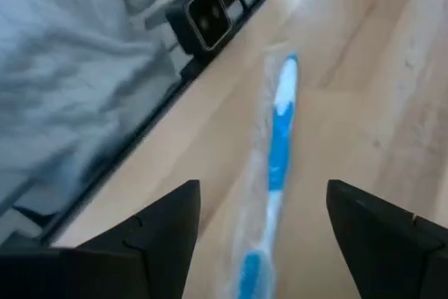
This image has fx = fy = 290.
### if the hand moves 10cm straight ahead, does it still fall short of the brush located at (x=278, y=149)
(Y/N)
N

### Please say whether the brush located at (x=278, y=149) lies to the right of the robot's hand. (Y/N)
Y

